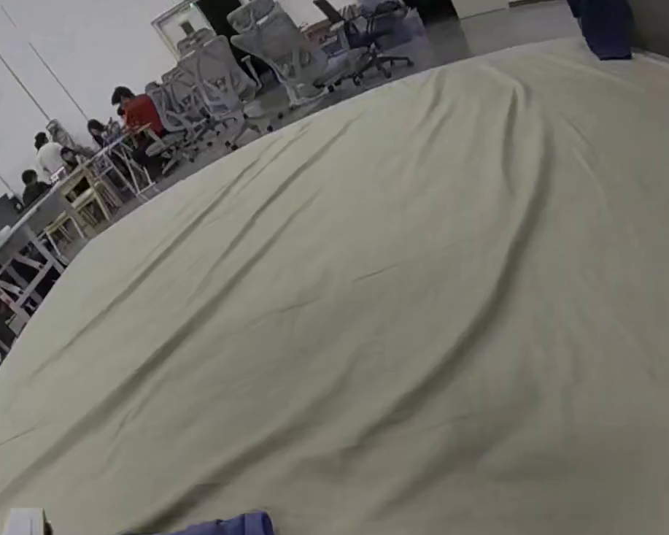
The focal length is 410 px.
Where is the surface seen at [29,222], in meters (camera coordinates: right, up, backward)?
(-1.440, 0.312, -1.661)

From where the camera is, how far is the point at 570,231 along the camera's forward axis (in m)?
0.397

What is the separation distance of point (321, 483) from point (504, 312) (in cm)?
21.4

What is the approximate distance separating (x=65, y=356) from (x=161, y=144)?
14.541 feet

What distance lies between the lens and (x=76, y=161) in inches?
222.90

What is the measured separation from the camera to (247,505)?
0.287 meters

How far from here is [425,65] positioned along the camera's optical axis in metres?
3.839

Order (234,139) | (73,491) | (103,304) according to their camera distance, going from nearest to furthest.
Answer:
(73,491) → (103,304) → (234,139)

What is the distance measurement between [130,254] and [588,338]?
1019mm

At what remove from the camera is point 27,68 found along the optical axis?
5.822m

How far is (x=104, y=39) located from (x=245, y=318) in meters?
7.714

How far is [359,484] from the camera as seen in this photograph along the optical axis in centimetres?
26.9

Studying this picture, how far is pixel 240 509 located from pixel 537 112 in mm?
747

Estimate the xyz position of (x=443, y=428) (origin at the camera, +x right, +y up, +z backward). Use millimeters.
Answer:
(83, -113, -281)

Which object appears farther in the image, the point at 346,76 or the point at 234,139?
the point at 234,139

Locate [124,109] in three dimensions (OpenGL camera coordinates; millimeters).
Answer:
(-2351, 1993, -4341)

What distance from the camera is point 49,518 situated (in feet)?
1.175

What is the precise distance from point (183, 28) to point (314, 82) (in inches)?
183.14

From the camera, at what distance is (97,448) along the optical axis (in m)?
0.428

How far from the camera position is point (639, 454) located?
0.204 m

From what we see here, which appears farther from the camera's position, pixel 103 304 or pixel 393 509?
pixel 103 304

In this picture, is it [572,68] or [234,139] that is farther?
[234,139]

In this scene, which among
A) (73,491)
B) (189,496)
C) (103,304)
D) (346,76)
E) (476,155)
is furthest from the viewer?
(346,76)
